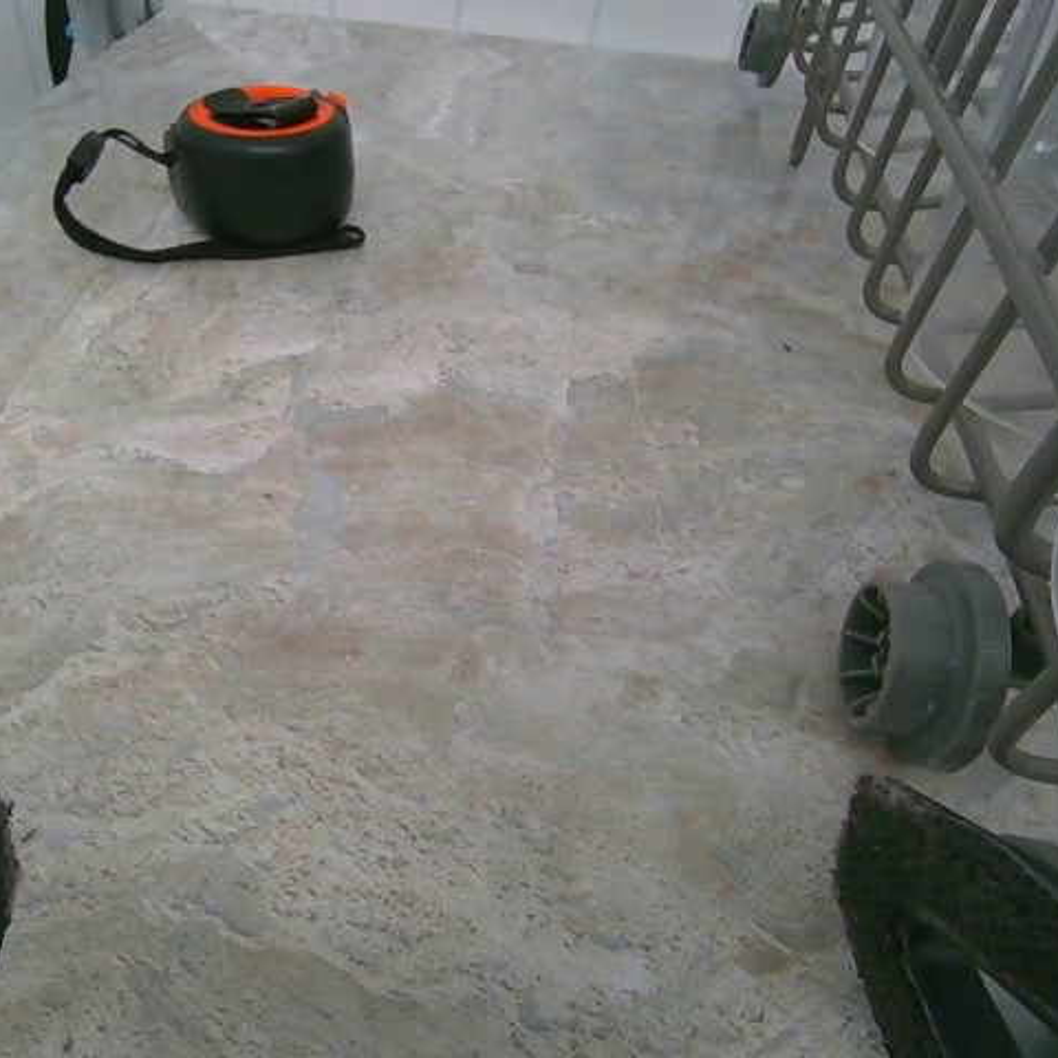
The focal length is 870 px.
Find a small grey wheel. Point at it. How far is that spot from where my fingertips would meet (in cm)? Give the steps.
Where the fingertips would meet: at (426, 830), depth ≈ 9.6 cm
Small grey wheel: at (924, 664), depth ≈ 13.7 cm
Forward = object depth - fingertip depth = 13.7 - 9.6 = 4.1 cm
Right of the fingertips ≈ 8.0 cm
Down from the fingertips ≈ -1.2 cm
Total distance = √(forward² + right² + down²) = √(4.1² + 8.0² + (-1.2)²) = 9.1 cm
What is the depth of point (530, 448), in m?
0.213
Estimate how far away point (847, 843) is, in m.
0.094
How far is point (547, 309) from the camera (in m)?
0.257
